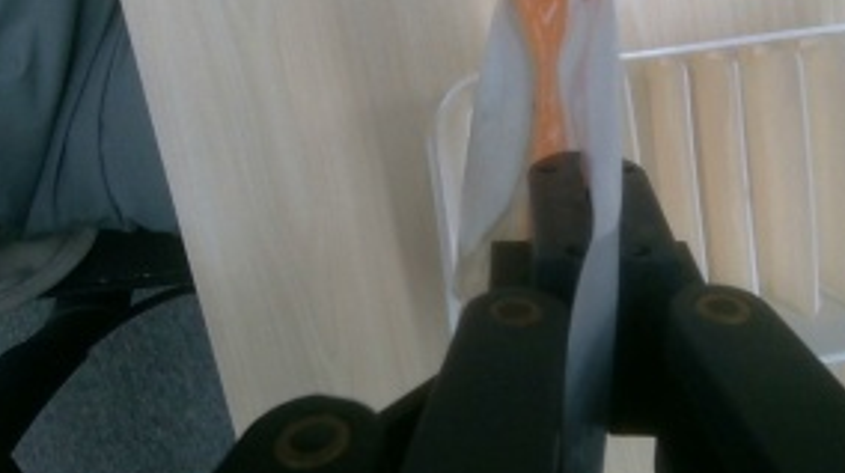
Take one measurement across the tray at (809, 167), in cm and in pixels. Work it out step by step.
Real size ≈ 14.9 cm
Opposite edges: (793, 30), (834, 361)
Size in pixels = √((834 − 793)² + (361 − 30)²) = 334 px
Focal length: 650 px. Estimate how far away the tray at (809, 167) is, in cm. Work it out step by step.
Distance from the camera = focal length × real size ÷ size in pixels = 650 × 14.9 ÷ 334 = 29.0 cm
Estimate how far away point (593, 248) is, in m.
0.08
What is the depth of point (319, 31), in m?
0.34
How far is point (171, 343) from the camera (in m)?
1.02
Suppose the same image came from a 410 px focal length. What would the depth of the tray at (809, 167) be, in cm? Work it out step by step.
Distance from the camera = focal length × real size ÷ size in pixels = 410 × 14.9 ÷ 334 = 18.3 cm
